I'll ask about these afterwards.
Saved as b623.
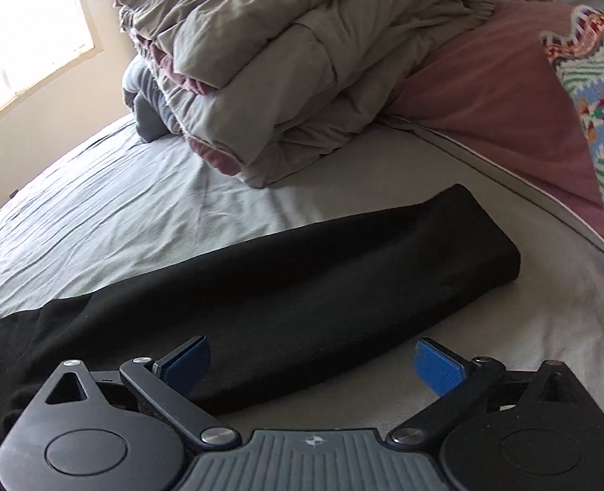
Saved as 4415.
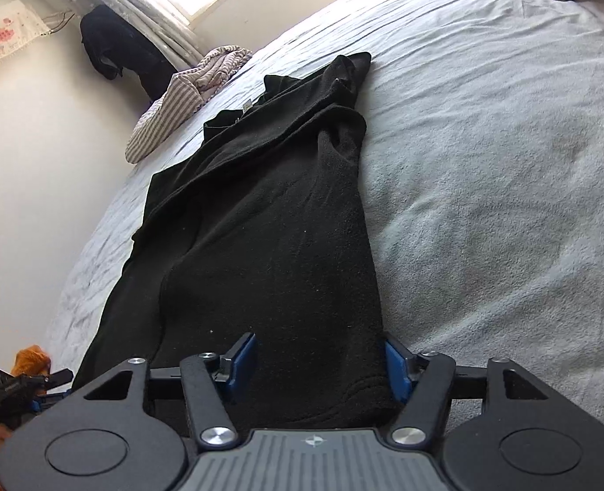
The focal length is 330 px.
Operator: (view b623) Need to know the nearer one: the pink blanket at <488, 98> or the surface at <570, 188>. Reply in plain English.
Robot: From the camera's viewpoint, the closer of the pink blanket at <488, 98> and the surface at <570, 188> is the surface at <570, 188>.
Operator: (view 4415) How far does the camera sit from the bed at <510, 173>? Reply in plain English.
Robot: From where the picture was taken, the bed at <510, 173> is about 16 centimeters away.
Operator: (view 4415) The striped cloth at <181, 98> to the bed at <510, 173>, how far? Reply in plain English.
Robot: The distance from the striped cloth at <181, 98> to the bed at <510, 173> is 126 centimeters.
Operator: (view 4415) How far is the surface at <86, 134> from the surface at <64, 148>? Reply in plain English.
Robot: The real-world distance between the surface at <86, 134> and the surface at <64, 148> is approximately 23 centimeters.
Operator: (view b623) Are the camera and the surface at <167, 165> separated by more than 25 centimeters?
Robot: yes
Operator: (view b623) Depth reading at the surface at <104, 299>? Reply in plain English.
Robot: Along the camera's viewing axis, the surface at <104, 299> is 26 centimeters out.
